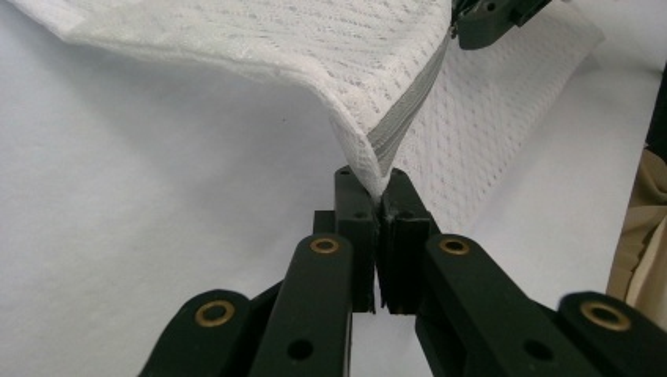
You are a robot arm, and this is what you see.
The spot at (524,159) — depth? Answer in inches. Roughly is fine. 8in.
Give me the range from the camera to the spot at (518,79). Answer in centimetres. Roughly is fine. 21cm.
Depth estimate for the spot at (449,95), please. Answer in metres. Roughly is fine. 0.18m.
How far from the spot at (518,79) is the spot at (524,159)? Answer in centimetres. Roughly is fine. 5cm.
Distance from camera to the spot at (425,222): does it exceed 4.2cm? Yes.
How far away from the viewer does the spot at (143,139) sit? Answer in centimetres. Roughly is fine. 12cm.
